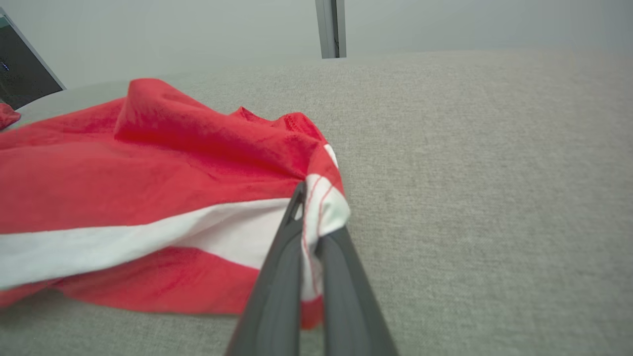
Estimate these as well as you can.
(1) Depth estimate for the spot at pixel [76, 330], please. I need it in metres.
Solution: Measured from the camera, the spot at pixel [76, 330] is 0.119 m away.
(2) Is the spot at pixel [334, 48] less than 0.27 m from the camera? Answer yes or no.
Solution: no
